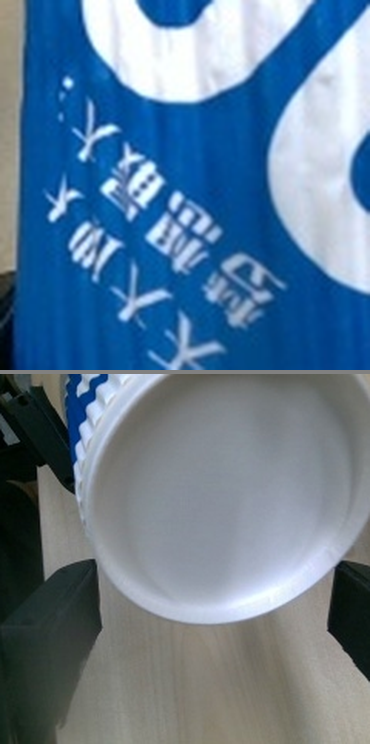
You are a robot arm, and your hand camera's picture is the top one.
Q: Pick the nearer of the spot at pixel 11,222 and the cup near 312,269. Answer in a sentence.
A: The nearer to the camera, of the spot at pixel 11,222 and the cup near 312,269, is the cup near 312,269.
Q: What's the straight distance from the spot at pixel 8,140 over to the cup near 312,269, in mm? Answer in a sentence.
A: The spot at pixel 8,140 and the cup near 312,269 sit about 135mm from each other.
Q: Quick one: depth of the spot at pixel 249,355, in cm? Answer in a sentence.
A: The spot at pixel 249,355 lies at roughly 5.3cm from the camera.
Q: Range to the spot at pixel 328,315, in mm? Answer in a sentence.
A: Seen from the camera, the spot at pixel 328,315 lies at a depth of 52mm.
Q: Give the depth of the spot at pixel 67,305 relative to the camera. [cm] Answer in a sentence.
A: From the viewpoint of this photo, the spot at pixel 67,305 is 5.9cm away.
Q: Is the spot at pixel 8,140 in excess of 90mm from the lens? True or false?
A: true
